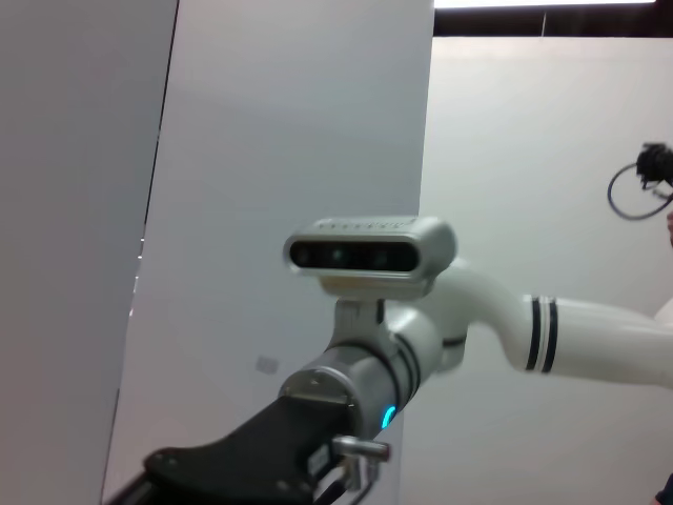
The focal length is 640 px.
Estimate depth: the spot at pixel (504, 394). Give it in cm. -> 250.9
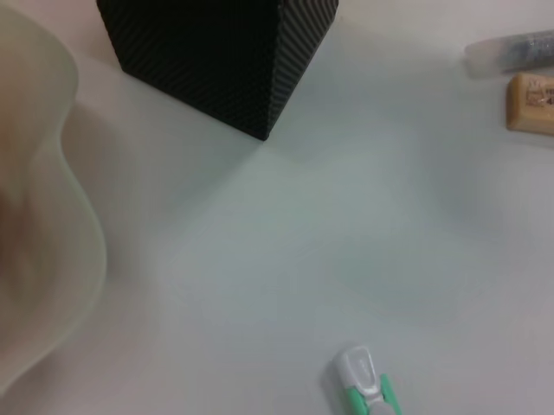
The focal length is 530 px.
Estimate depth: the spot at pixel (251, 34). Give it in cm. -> 17.2
